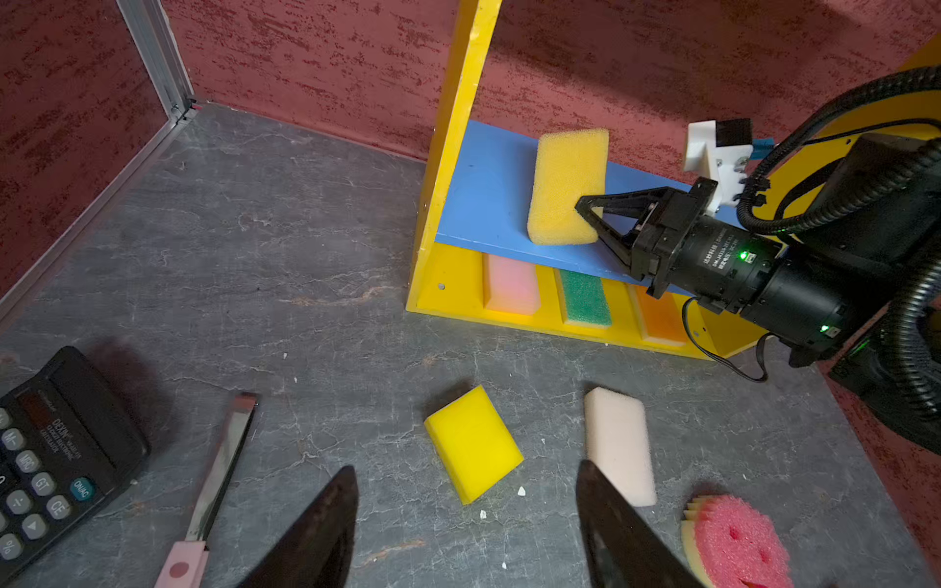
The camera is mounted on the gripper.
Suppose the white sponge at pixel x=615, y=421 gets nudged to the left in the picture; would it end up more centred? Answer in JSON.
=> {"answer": "yes"}
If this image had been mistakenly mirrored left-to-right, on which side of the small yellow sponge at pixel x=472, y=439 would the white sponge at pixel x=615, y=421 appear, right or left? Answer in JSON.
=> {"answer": "left"}
